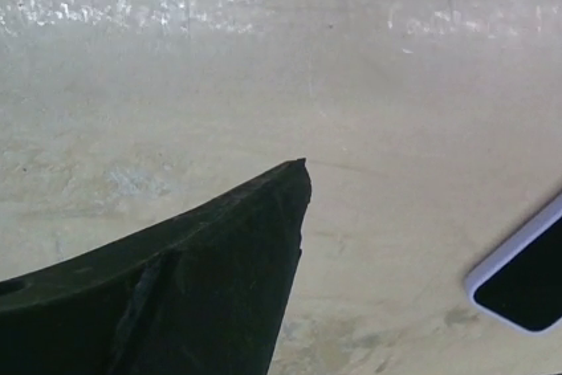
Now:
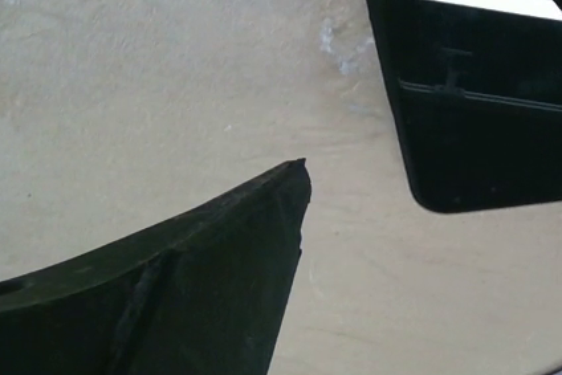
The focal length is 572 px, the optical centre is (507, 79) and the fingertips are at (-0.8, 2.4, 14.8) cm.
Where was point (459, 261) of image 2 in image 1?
[452, 50]
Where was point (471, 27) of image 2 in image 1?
out of view
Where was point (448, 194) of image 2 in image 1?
out of view
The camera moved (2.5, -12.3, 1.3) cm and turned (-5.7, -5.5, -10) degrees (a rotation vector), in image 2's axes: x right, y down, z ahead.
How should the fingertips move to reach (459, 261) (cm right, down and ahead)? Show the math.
Match in image 1: (452, 50)
Lens distortion: small
Corrected for the turn = (452, 50) rotated by (5.7, 5.5, 10) degrees = (517, -11)
Shift in y = -11 − 261 = -272 px
Pixels from centre = -11 − 79 = -90 px
Depth = (focal length × move down − pixels from centre × move ahead) / shift = (572 × (-12.3) − (-90) × 1.3) / (-272) = (-7035.6 − (-117)) / (-272) = -6918.6 / (-272) = 25.4 cm
Right of the camera = (x − centre x) × depth / focal length = (459 − 507) × 25.4 / 572 = -2.1 cm
Down from the camera = (y − centre y) × depth / focal length = (261 − 79) × 25.4 / 572 = 8.1 cm
From the fingertips = (right, down, depth) − fingertips = (-2.1, 8.1, 25.4) − (-0.8, 2.4, 14.8) = (-1.3, 5.7, 10.6) cm
Would the fingertips close on that exact spot? no
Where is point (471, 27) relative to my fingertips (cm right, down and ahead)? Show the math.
Match in image 1: out of view, so can't triangulate
Estimated depth ≈ 17.2 cm
Right of the camera = (x − centre x) × depth / focal length = (471 − 507) × 17.2 / 572 = -1.1 cm
Down from the camera = (y − centre y) × depth / focal length = (27 − 79) × 17.2 / 572 = -1.6 cm
From the fingertips = (right, down, depth) − fingertips = (-1.1, -1.6, 17.2) − (-0.8, 2.4, 14.8) = (-0.3, -4.0, 2.4) cm
Would the fingertips close on that exact spot? no
